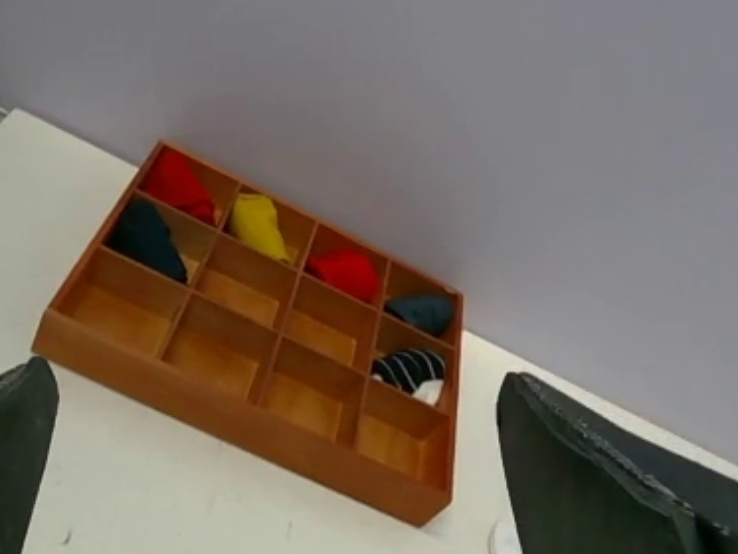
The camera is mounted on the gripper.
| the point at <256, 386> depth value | 24.8 in |
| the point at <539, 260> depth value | 31.5 in |
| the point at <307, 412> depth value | 26.0 in |
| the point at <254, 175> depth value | 30.6 in |
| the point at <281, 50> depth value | 27.1 in |
